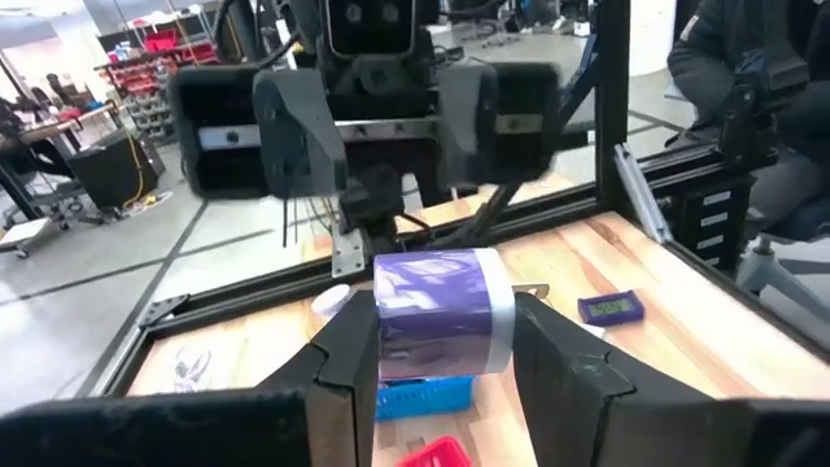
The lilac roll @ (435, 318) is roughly 3.0 cm across.
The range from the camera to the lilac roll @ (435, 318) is 9.0 cm.
